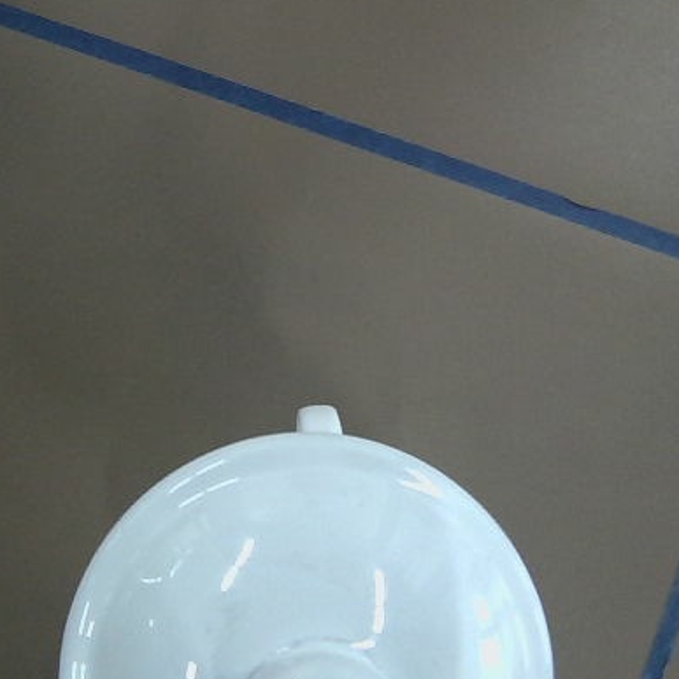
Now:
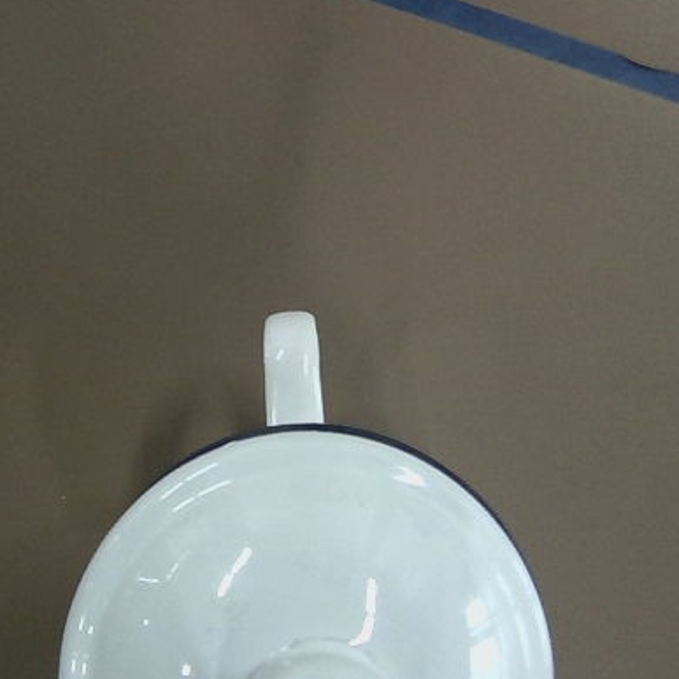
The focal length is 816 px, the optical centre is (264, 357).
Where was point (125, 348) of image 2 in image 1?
[172, 427]
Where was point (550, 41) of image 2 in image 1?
[508, 185]
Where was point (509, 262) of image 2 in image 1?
[479, 358]
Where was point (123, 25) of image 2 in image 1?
[172, 167]
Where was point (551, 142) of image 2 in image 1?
[510, 265]
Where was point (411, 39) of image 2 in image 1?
[400, 182]
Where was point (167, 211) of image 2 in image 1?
[207, 316]
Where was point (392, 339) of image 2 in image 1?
[387, 420]
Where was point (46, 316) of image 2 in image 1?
[107, 401]
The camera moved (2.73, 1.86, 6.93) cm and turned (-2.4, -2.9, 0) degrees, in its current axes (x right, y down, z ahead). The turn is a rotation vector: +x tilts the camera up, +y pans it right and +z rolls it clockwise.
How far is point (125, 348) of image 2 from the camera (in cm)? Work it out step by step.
Same point in image 1: (172, 427)
Lens distortion: small
Without the rotation = (172, 427) rotated by (2.4, 2.9, 0) degrees = (214, 392)
Disparity in x = 214 − 125 = 89 px
Pixels from centre = 214 − 264 = -50 px
Depth = (focal length × move right − pixels from centre × move ahead) ÷ disparity = (816 × 2.73 − (-50) × 6.93) ÷ 89 = (2227.68 − (-346.5)) ÷ 89 = 2574.18 ÷ 89 = 28.9 cm
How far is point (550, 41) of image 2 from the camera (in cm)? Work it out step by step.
Same point in image 1: (508, 185)
Lens distortion: small
Without the rotation = (508, 185) rotated by (2.4, 2.9, 0) degrees = (556, 146)
Disparity in y = 146 − 41 = 105 px
Pixels from centre = 146 − 357 = -211 px
Depth = (focal length × move down − pixels from centre × move ahead) ÷ disparity = (816 × 1.86 − (-211) × 6.93) ÷ 105 = (1517.76 − (-1462.23)) ÷ 105 = 2979.99 ÷ 105 = 28.4 cm
